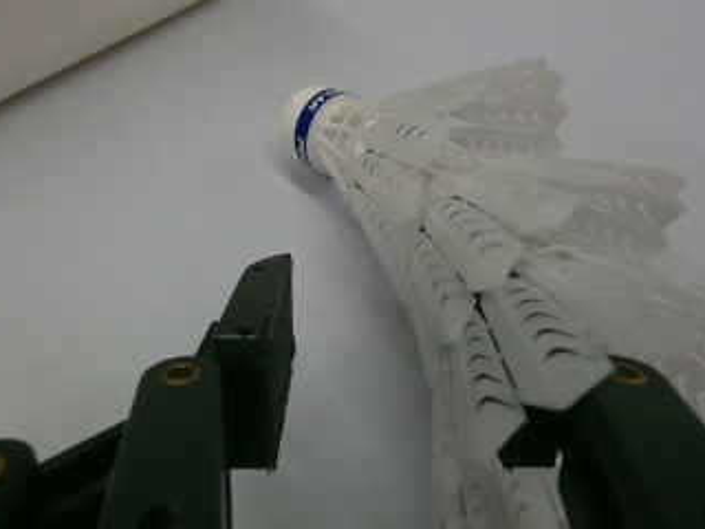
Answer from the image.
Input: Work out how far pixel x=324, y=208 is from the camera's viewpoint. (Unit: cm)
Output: Pixel x=324, y=208 sits about 15.4 centimeters away.
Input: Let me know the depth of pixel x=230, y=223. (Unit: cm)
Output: 15.0 centimeters or so.
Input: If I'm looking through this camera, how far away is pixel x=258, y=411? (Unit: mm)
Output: It's about 73 millimeters away.
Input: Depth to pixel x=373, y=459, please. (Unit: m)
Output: Pixel x=373, y=459 sits about 0.111 meters away.
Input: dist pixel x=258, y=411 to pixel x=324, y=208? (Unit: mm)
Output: 90 millimeters
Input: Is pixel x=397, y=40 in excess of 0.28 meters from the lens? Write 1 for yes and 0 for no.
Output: 0
